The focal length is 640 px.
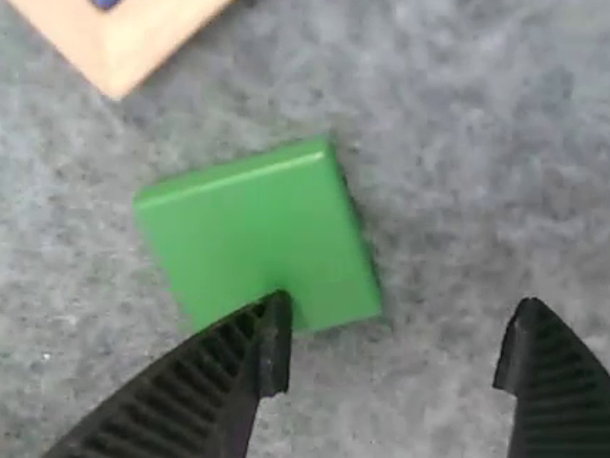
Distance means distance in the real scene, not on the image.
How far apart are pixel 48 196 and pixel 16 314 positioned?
0.030 metres

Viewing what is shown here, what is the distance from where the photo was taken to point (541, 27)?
10.0cm

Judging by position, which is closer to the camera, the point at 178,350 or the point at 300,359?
the point at 178,350

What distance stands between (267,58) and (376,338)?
0.199 feet

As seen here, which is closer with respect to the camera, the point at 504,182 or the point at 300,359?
the point at 504,182

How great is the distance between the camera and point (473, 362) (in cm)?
13.3

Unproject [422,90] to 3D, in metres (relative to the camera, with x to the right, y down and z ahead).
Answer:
(0.020, -0.023, 0.106)

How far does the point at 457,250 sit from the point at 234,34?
5.6 centimetres

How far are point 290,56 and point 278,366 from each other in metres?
0.055

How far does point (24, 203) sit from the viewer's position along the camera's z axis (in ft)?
0.401

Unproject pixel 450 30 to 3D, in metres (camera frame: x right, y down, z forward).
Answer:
(0.023, -0.032, 0.102)

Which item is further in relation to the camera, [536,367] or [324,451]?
[324,451]

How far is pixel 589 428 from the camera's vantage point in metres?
0.091

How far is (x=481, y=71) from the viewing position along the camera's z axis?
0.104 metres

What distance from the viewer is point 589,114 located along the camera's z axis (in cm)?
10.6

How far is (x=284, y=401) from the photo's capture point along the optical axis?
14.2 centimetres

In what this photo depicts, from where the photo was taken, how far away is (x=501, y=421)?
140mm

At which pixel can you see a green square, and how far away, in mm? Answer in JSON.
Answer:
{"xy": [257, 234], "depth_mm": 116}
